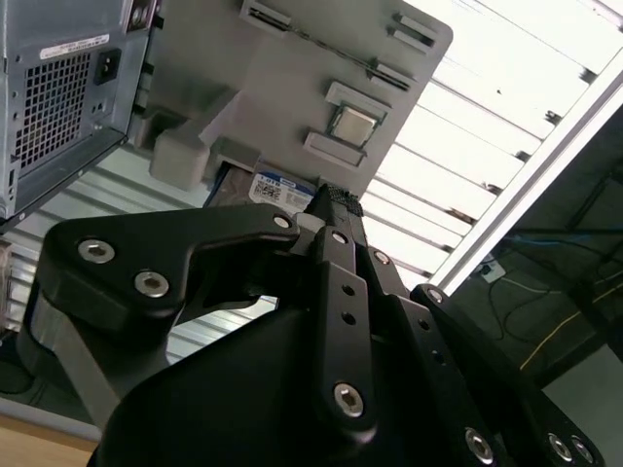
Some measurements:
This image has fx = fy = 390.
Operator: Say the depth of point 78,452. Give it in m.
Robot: Roughly 0.925 meters.
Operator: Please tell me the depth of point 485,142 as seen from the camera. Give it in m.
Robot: Roughly 0.359 meters.
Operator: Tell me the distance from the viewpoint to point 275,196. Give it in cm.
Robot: Roughly 32.4 centimeters.
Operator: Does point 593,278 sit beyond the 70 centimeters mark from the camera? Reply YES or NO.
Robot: YES.
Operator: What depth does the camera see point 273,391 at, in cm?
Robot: Roughly 6.7 centimeters.
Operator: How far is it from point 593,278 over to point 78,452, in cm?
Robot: Roughly 171.9 centimeters.
